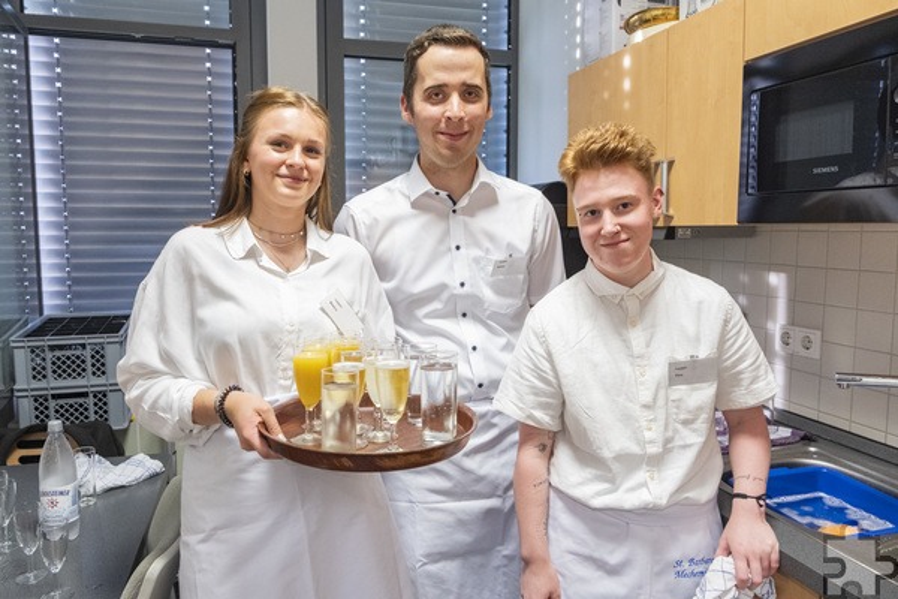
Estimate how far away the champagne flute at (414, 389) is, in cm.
144.1
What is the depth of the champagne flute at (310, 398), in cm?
129.0
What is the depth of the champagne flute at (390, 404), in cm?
134.3
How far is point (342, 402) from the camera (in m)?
1.255
